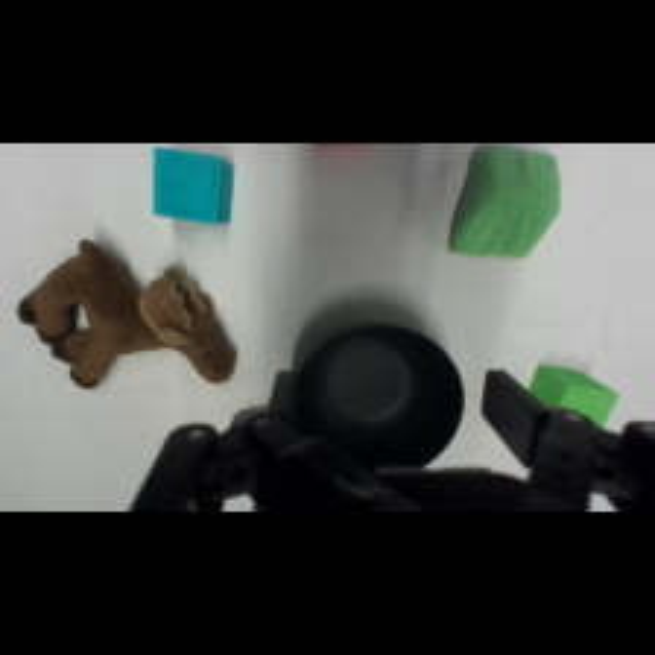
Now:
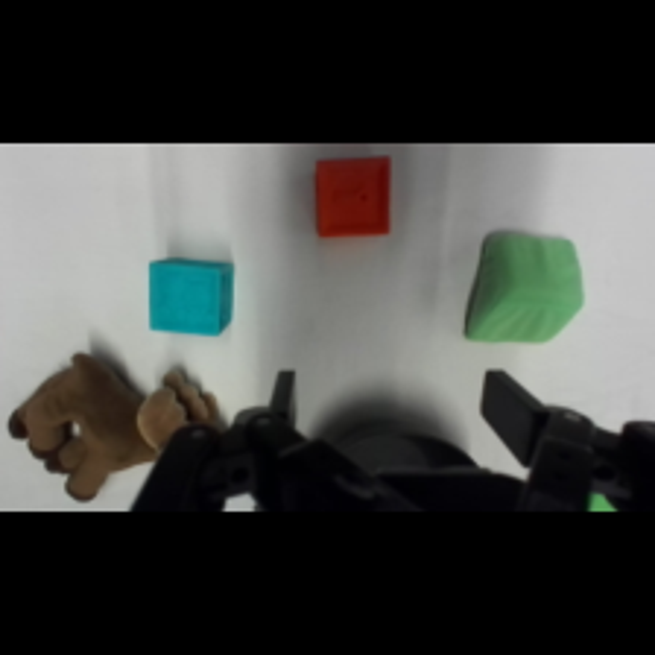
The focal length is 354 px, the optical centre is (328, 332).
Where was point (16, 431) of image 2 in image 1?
[24, 316]
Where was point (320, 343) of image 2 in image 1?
[312, 249]
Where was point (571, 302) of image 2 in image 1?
[548, 208]
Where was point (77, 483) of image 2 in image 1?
[81, 369]
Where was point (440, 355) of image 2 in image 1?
[425, 267]
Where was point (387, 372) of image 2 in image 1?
[374, 281]
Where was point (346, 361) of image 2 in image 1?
[336, 268]
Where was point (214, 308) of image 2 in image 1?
[214, 196]
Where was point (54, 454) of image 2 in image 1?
[60, 341]
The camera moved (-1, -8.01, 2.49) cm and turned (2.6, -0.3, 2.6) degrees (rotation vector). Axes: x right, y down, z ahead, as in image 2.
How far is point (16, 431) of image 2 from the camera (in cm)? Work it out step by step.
Match in image 1: (24, 316)
Lens distortion: small
Without the rotation = (24, 316) rotated by (-2.6, 0.3, -2.6) degrees = (27, 346)
Disparity in y = 346 - 431 = -85 px
Pixels from centre = 346 - 332 = 14 px
Depth = (focal length * move down - pixels from centre * move ahead) / disparity = (354 * (-8.01) - 14 * 2.49) / (-85) = (-2835.54 - 34.86) / (-85) = -2870.4 / (-85) = 33.8 cm
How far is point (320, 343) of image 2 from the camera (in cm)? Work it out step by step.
Match in image 1: (312, 249)
Lens distortion: small
Without the rotation = (312, 249) rotated by (-2.6, 0.3, -2.6) degrees = (311, 267)
Disparity in y = 267 - 343 = -76 px
Pixels from centre = 267 - 332 = -65 px
Depth = (focal length * move down - pixels from centre * move ahead) / disparity = (354 * (-8.01) - (-65) * 2.49) / (-76) = (-2835.54 - (-161.85)) / (-76) = -2673.69 / (-76) = 35.2 cm
